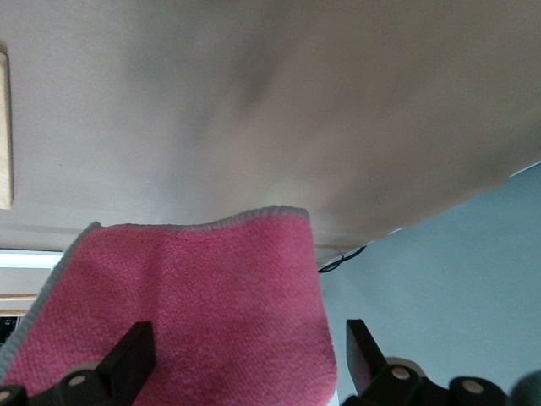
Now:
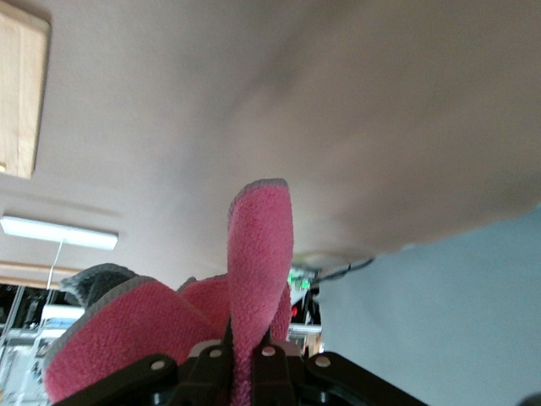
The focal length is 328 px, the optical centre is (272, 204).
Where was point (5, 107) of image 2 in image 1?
out of view
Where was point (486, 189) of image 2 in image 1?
[462, 166]
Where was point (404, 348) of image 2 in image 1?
[406, 329]
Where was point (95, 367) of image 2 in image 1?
moved
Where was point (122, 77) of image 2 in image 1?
[87, 98]
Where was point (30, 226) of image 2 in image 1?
[18, 256]
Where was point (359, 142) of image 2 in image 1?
[331, 135]
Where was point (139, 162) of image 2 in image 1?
[118, 180]
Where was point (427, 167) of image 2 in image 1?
[401, 151]
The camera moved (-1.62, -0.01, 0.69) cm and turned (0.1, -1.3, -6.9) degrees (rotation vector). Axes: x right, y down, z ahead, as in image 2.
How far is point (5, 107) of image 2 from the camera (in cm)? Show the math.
In image 1: out of view, so can't triangulate
Depth ≈ 37.2 cm
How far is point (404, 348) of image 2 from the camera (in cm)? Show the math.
In image 1: (406, 329)
Lens distortion: small
Corrected for the turn = (406, 329) rotated by (-0.1, 1.3, 6.9) degrees = (399, 347)
Shift in x = 399 - 404 = -5 px, too small to triangulate
Depth ≈ 102.8 cm
